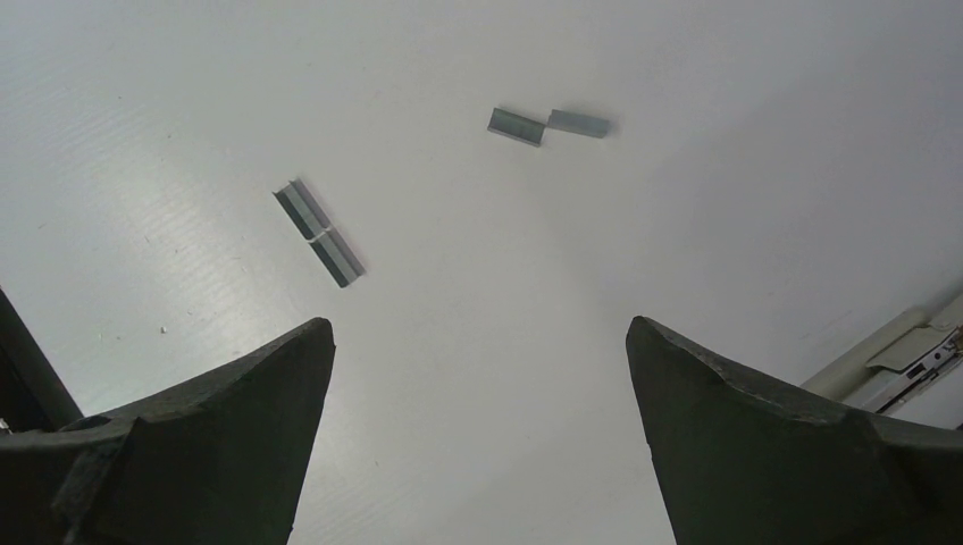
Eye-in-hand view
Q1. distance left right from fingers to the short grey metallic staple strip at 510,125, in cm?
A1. right 1.8

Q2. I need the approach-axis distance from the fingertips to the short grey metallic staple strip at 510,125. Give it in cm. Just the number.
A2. 17.5

